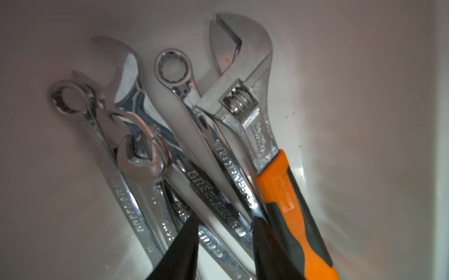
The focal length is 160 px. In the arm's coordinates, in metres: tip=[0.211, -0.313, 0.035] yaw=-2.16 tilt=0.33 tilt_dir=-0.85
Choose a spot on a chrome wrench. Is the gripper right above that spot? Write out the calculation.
Chrome wrench: pixel (213, 194)
Going straight down, the gripper lands at: (222, 210)
Error right in the picture: about -0.006 m
Error up in the picture: about 0.011 m
Picture right, in the arm's axes = (cos(yaw), sin(yaw)) = (cos(-2.16), sin(-2.16)) = (-0.556, -0.831)
Picture up, in the arm's axes = (-sin(yaw), cos(yaw)) = (0.831, -0.556)
Move = error right * picture right + error up * picture up = -0.006 * (-0.556, -0.831) + 0.011 * (0.831, -0.556) = (0.012, -0.001) m
New position = tip + move = (0.211, -0.313) + (0.012, -0.001) = (0.223, -0.314) m
Length of the move = sqrt(0.012^2 + (-0.001)^2) = 0.012 m
Lined up (within 0.02 m)? 0.012 < 0.02, so yes
